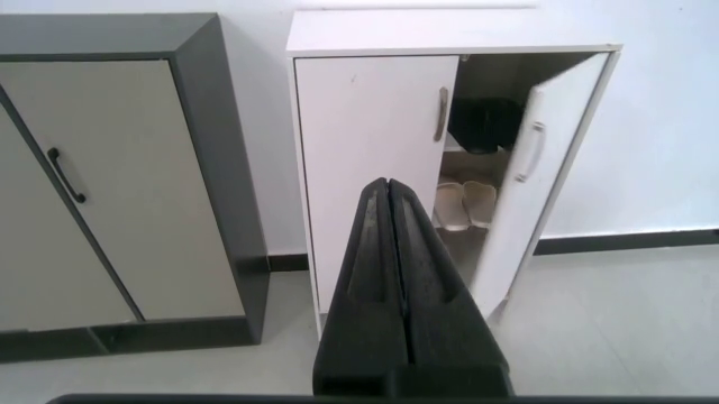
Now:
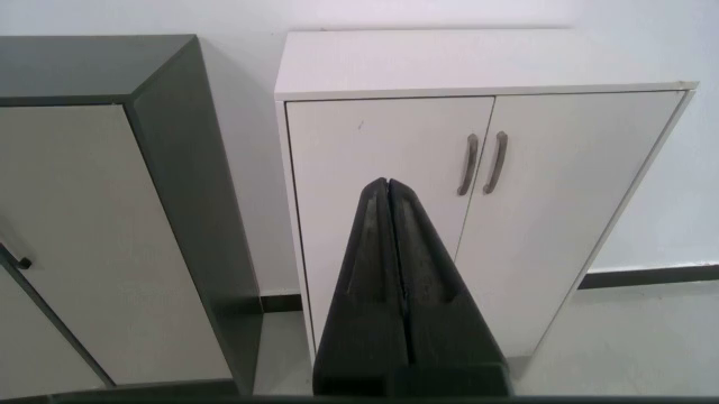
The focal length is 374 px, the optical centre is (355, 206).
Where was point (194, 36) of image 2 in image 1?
[216, 14]
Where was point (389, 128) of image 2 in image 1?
[376, 82]
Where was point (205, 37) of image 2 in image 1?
[224, 15]
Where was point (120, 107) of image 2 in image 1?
[166, 62]
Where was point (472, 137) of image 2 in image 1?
[443, 90]
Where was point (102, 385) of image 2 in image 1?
[134, 319]
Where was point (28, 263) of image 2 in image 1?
[83, 198]
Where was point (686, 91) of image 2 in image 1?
[612, 52]
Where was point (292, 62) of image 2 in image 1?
[299, 32]
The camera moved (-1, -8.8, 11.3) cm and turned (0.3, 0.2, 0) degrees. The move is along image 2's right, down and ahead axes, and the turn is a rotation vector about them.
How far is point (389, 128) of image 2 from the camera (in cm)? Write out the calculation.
Same point in image 1: (376, 82)
Lens distortion: small
Without the rotation = (376, 82) rotated by (-0.3, -0.2, 0) degrees = (375, 84)
Shift in y = 84 - 128 = -44 px
Pixels from centre = 84 - 206 = -122 px
Depth = (focal length * move down - pixels from centre * move ahead) / shift = (374 * (-8.8) - (-122) * 11.3) / (-44) = (-3291.2 - (-1378.6)) / (-44) = -1912.6 / (-44) = 43.5 cm
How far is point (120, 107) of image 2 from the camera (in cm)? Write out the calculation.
Same point in image 1: (166, 62)
Lens distortion: small
Without the rotation = (166, 62) rotated by (-0.3, -0.2, 0) degrees = (165, 64)
Shift in x = 165 - 120 = 45 px
Pixels from centre = 165 - 355 = -190 px
Depth = (focal length * move right - pixels from centre * move ahead) / shift = (374 * (-1) - (-190) * 11.3) / 45 = (-374 - (-2147)) / 45 = 1773 / 45 = 39.4 cm
